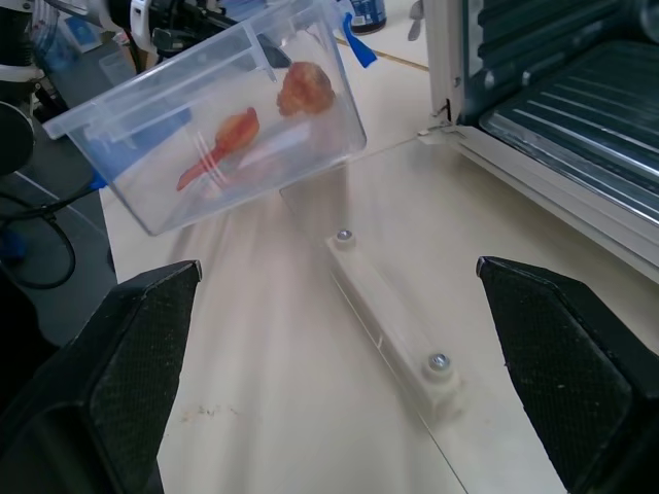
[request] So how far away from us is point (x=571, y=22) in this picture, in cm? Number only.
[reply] 29.5
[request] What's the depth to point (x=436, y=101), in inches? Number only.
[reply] 12.1
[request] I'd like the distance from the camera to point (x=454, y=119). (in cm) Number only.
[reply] 30.8
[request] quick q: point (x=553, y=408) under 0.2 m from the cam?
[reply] Yep.
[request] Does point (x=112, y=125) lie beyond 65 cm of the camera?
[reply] Nope.
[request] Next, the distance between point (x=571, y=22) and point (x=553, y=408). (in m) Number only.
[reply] 0.326
